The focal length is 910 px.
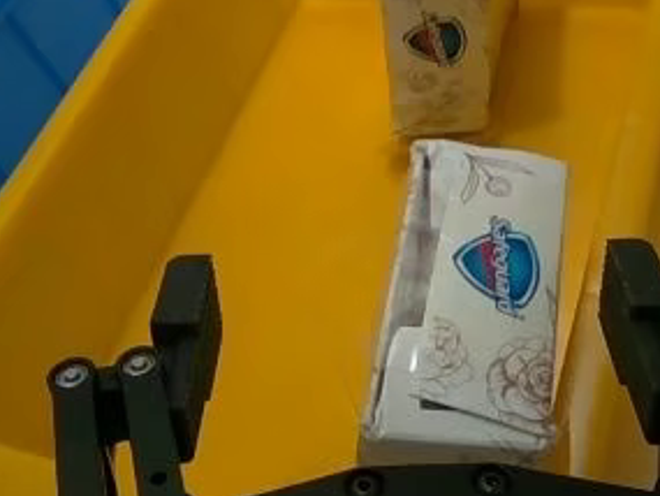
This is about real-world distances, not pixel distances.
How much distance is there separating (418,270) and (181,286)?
0.05 m

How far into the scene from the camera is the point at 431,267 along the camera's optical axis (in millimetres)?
155

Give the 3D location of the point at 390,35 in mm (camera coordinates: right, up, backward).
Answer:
(18, 63, -263)

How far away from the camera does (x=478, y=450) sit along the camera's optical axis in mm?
142

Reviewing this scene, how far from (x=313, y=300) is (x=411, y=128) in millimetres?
65

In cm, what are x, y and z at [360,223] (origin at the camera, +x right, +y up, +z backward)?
(1.0, 0.8, -29.6)

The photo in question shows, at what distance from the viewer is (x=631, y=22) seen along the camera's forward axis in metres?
0.31

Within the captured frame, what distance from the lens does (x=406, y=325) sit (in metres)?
0.15

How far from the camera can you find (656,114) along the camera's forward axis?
0.21m

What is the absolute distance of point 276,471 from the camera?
26.2 centimetres

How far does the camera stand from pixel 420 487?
0.400ft

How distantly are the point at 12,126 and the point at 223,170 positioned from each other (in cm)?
8.6

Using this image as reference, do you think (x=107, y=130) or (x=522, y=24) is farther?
(x=522, y=24)

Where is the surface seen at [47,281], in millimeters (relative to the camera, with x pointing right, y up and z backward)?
(-83, -9, -277)

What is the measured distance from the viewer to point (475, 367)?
0.15m

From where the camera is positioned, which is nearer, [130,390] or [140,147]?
[130,390]

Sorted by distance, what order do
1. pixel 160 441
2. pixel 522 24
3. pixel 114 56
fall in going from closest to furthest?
1. pixel 160 441
2. pixel 114 56
3. pixel 522 24

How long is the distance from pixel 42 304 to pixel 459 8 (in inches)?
5.90

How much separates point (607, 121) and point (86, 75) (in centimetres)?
16.8

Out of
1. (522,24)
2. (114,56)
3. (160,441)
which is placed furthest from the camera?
(522,24)

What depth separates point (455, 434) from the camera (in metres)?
0.14

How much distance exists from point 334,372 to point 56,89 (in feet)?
0.58

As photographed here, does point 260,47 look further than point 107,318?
Yes
